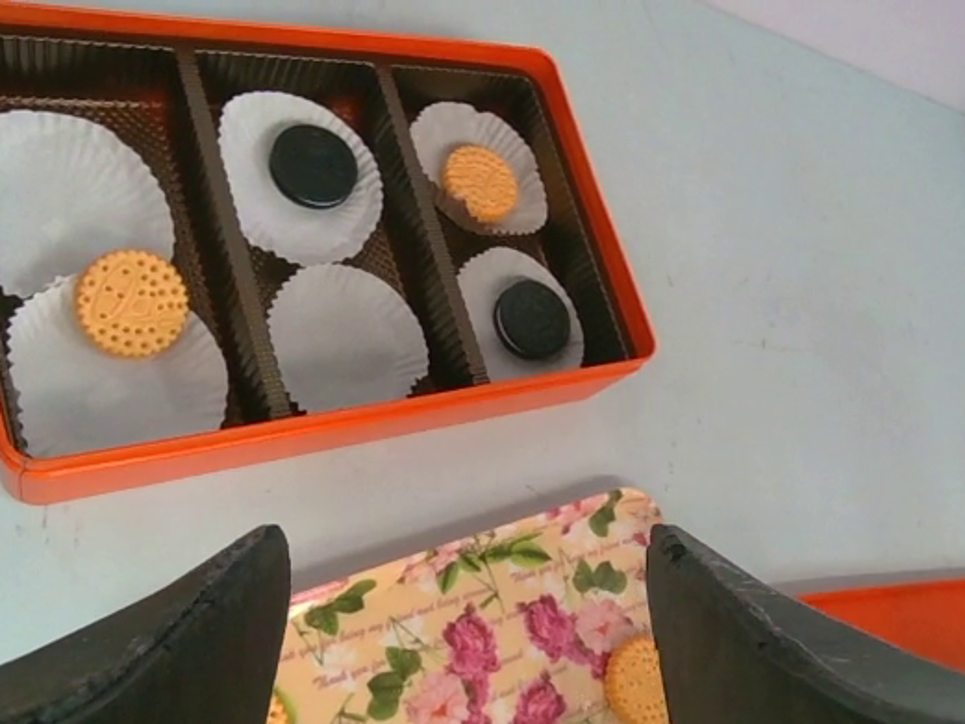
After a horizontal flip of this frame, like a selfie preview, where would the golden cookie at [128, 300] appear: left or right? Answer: Right
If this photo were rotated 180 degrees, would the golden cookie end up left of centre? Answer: No
